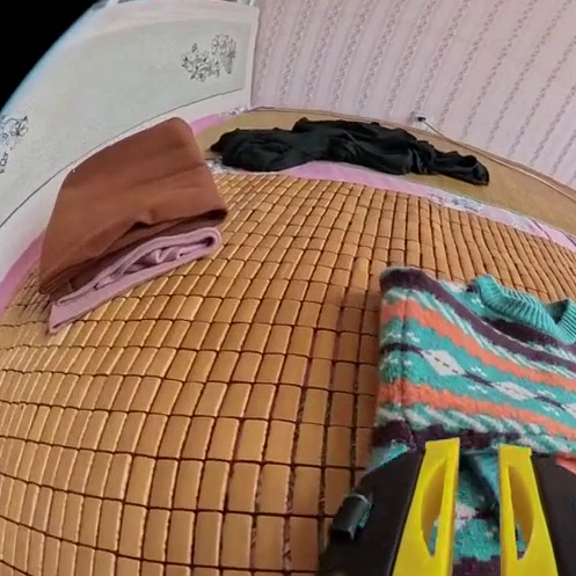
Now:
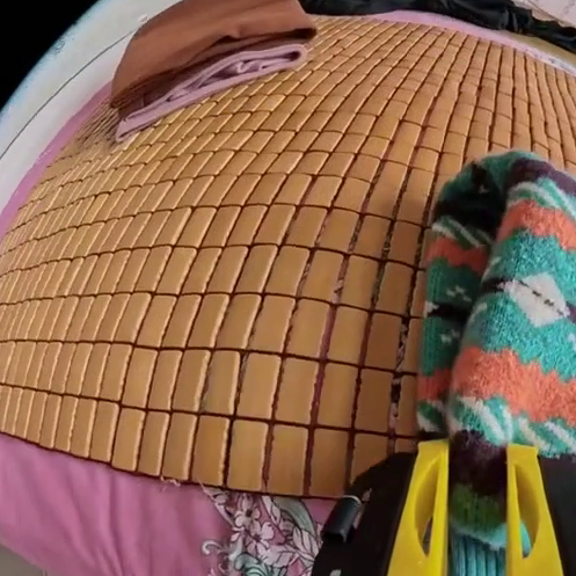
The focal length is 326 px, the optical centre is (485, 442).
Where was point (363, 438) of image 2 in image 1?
out of view
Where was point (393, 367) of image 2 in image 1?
out of view
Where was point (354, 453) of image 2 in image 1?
out of view
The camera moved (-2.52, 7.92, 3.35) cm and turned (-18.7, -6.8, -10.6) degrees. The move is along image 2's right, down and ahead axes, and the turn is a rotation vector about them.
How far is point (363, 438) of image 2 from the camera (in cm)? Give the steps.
Same point in image 1: out of view, so can't triangulate
Depth ≈ 17.6 cm
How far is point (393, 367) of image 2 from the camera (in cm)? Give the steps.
Same point in image 1: out of view, so can't triangulate
Depth ≈ 18.8 cm
